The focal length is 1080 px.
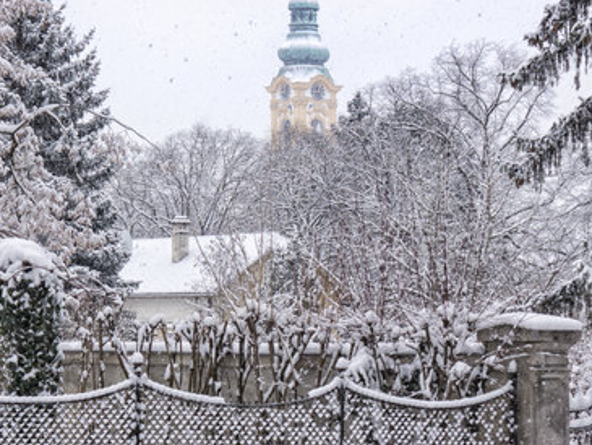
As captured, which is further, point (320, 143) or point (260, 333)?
point (320, 143)

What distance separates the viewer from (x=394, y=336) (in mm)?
10295

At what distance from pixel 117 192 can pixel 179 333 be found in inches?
1408

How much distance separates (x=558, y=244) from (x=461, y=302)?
50.9 feet

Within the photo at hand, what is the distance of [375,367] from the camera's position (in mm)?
9949

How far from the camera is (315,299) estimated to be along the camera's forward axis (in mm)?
15790

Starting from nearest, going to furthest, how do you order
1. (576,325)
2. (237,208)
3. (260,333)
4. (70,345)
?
(576,325) → (260,333) → (70,345) → (237,208)

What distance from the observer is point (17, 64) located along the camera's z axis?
21.3 metres

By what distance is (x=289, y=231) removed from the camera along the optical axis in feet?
110

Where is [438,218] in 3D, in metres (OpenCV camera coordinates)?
(1.69, -0.05, 12.71)

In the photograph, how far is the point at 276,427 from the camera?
333 inches

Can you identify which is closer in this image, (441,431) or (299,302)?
(441,431)

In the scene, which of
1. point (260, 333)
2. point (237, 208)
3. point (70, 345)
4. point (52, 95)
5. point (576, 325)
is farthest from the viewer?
point (237, 208)

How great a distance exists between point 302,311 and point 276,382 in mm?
2520

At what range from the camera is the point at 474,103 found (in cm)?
3268

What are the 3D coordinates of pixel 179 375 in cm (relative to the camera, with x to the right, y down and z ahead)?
(-128, 169, 1203)

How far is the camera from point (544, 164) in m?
17.0

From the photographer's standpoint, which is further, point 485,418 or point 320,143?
point 320,143

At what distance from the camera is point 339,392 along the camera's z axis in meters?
8.39

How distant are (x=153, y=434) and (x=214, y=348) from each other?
8.62 feet

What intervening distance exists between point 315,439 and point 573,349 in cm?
726

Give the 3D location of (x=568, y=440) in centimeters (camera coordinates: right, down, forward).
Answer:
(215, 173, 845)

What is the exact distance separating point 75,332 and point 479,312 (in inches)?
457
